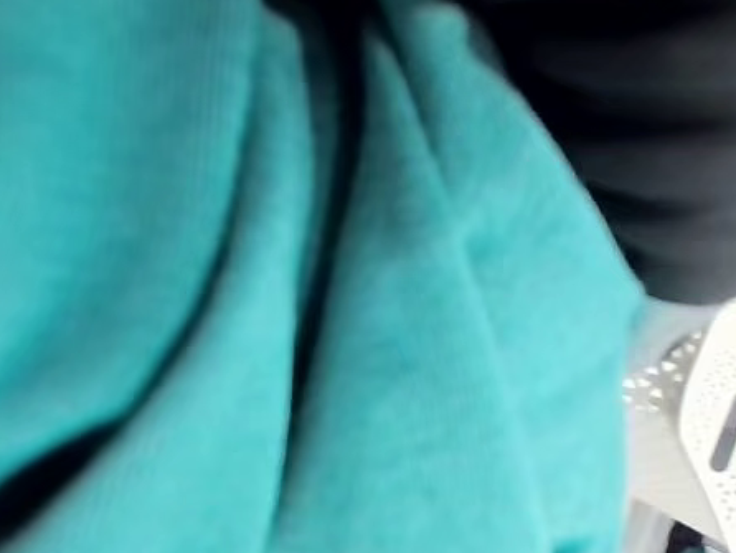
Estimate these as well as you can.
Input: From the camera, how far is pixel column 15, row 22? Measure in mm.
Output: Pixel column 15, row 22 sits about 47 mm away.
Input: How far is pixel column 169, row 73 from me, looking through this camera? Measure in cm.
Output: 5.1 cm.
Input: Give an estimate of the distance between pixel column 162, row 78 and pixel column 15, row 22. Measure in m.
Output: It's about 0.012 m.
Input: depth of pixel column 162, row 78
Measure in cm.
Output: Around 5.1 cm.
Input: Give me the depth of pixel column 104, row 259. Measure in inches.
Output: Somewhere near 2.0 in.
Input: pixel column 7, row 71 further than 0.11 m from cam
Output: No
